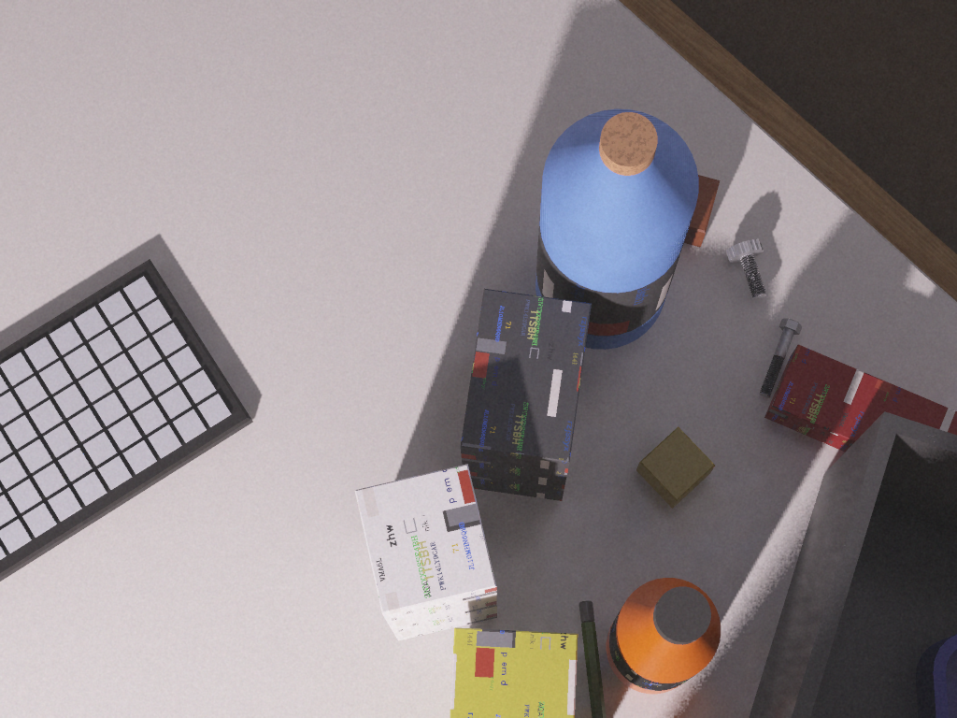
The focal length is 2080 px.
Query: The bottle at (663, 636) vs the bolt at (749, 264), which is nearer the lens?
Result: The bottle.
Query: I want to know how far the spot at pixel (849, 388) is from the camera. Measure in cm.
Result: 134 centimetres.
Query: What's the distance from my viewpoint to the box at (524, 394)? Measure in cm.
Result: 122 centimetres.
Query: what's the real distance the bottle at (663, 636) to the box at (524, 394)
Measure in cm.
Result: 18 centimetres.
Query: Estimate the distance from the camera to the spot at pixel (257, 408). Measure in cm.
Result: 138 centimetres.
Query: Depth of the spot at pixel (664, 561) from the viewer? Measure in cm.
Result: 135 centimetres.
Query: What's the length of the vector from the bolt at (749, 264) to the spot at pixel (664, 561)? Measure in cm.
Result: 21 centimetres.
